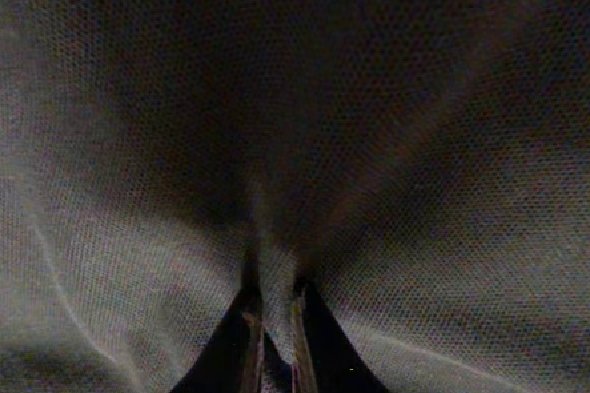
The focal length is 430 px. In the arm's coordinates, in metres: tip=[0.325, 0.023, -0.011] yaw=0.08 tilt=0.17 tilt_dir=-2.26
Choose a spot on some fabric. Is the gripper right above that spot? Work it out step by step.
Fabric: pixel (386, 100)
Where the gripper would land: (274, 310)
Gap right in the picture ~ 0.018 m
Gap up in the picture ~ 0.051 m
Picture right, in the arm's axes = (cos(yaw), sin(yaw)) = (cos(0.08), sin(0.08)) = (0.997, 0.080)
Picture up, in the arm's axes = (-sin(yaw), cos(yaw)) = (-0.080, 0.997)
Move = gap right * picture right + gap up * picture up = 0.018 * (0.997, 0.080) + 0.051 * (-0.080, 0.997) = (0.014, 0.052) m
Target = tip + move = (0.325, 0.023) + (0.014, 0.052) = (0.339, 0.075) m
Length of the move = sqrt(0.014**2 + 0.052**2) = 0.054 m
Lined up (within 0.02 m)? 0.054 >= 0.02, so no
